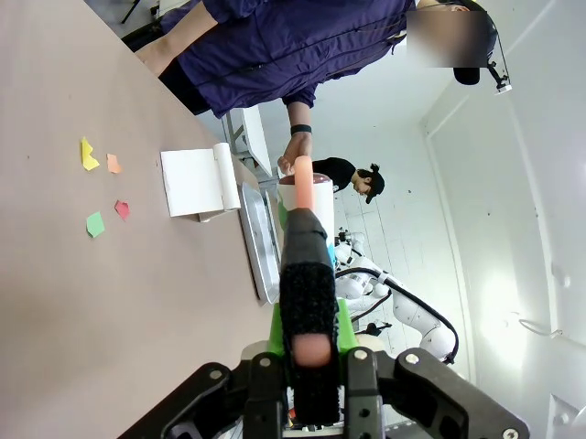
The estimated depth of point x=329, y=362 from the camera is 10.3 cm.
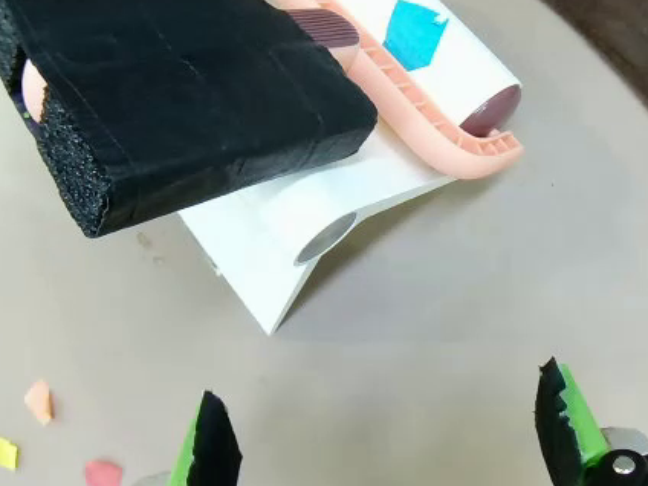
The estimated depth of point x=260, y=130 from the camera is 12.5 cm.
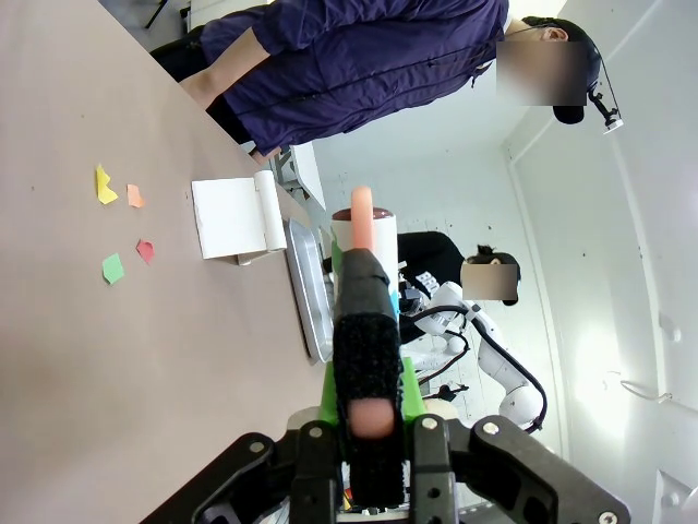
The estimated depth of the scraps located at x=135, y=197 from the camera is 33.1 cm.
